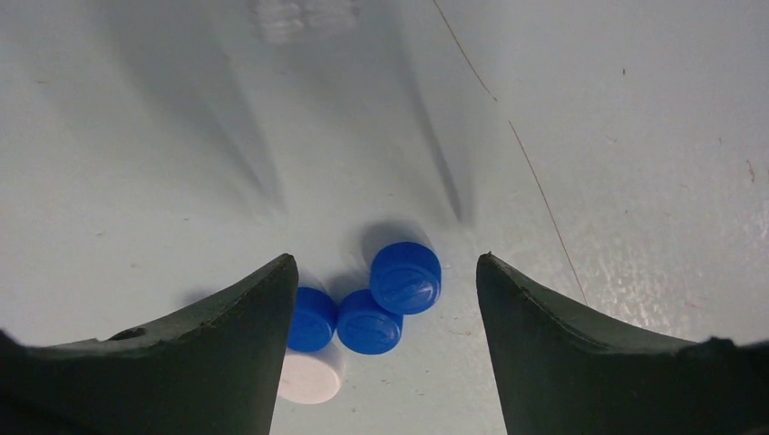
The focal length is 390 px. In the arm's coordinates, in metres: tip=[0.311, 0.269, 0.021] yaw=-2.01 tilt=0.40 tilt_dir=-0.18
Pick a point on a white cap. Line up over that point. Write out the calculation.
White cap: at (313, 371)
Going straight down, the gripper lands at: (389, 244)
Offset right in the picture ≈ -0.038 m
Offset up in the picture ≈ -0.070 m
Picture right, in the arm's axes = (cos(yaw), sin(yaw)) = (cos(-2.01), sin(-2.01)) = (-0.425, -0.905)
Picture up, in the arm's axes = (-sin(yaw), cos(yaw)) = (0.905, -0.425)
Move = offset right × picture right + offset up × picture up = -0.038 × (-0.425, -0.905) + (-0.070) × (0.905, -0.425) = (-0.047, 0.064) m
New position = tip + move = (0.311, 0.269) + (-0.047, 0.064) = (0.264, 0.333) m
Length of the move = √((-0.047)² + 0.064²) = 0.079 m
Lined up already (within 0.02 m)? 0.079 ≥ 0.02, so no
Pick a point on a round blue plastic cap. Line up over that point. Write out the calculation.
Round blue plastic cap: at (316, 313)
Going straight down, the gripper lands at: (389, 244)
Offset right in the picture ≈ -0.033 m
Offset up in the picture ≈ -0.032 m
Picture right, in the arm's axes = (cos(yaw), sin(yaw)) = (cos(-2.01), sin(-2.01)) = (-0.425, -0.905)
Picture up, in the arm's axes = (-sin(yaw), cos(yaw)) = (0.905, -0.425)
Move = offset right × picture right + offset up × picture up = -0.033 × (-0.425, -0.905) + (-0.032) × (0.905, -0.425) = (-0.015, 0.043) m
New position = tip + move = (0.311, 0.269) + (-0.015, 0.043) = (0.296, 0.312) m
Length of the move = √((-0.015)² + 0.043²) = 0.046 m
Lined up already (within 0.02 m)? 0.046 ≥ 0.02, so no
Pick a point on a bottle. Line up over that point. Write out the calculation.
Bottle: at (289, 20)
Going straight down, the gripper lands at: (389, 244)
Offset right in the picture ≈ -0.032 m
Offset up in the picture ≈ 0.084 m
Picture right, in the arm's axes = (cos(yaw), sin(yaw)) = (cos(-2.01), sin(-2.01)) = (-0.425, -0.905)
Picture up, in the arm's axes = (-sin(yaw), cos(yaw)) = (0.905, -0.425)
Move = offset right × picture right + offset up × picture up = -0.032 × (-0.425, -0.905) + 0.084 × (0.905, -0.425) = (0.090, -0.007) m
New position = tip + move = (0.311, 0.269) + (0.090, -0.007) = (0.401, 0.262) m
Length of the move = √(0.090² + (-0.007)²) = 0.090 m
Lined up already (within 0.02 m)? 0.090 ≥ 0.02, so no
